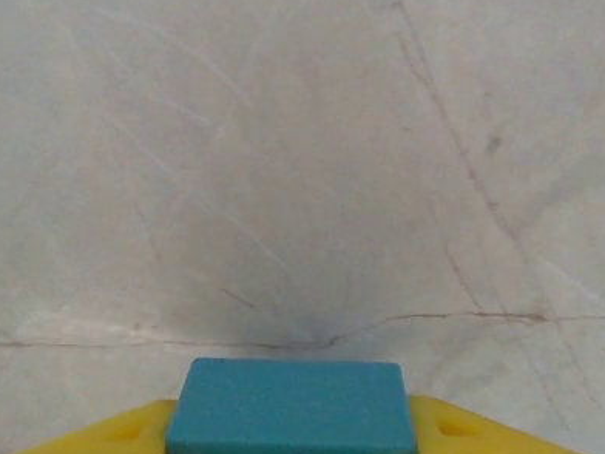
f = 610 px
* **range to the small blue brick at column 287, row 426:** 3 inches
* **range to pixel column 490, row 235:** 4 inches
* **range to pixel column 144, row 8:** 4 inches
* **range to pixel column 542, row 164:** 4 inches
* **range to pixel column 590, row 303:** 4 inches
